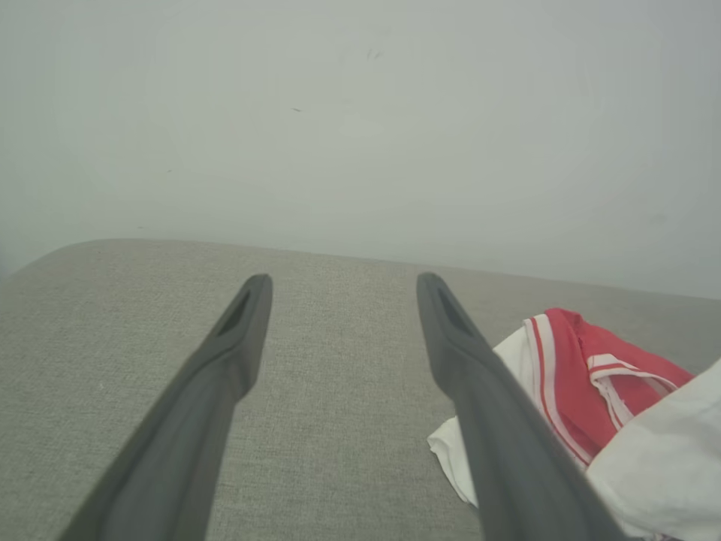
1. Figure out the depth difference between point [496, 21] and the closer point [243, 469]
The range offset of point [496, 21] beyond point [243, 469] is 28.0 cm.
2. Figure out the depth difference between point [706, 264] and the closer point [319, 25]
The range offset of point [706, 264] beyond point [319, 25] is 18.6 cm.
3. Figure out the depth difference between point [73, 228] and the closer point [113, 37]
The range offset of point [73, 228] beyond point [113, 37] is 14.6 cm.
4. Estimate the distance from the camera to point [237, 133].
The scene depth at point [237, 133] is 57.0 cm.
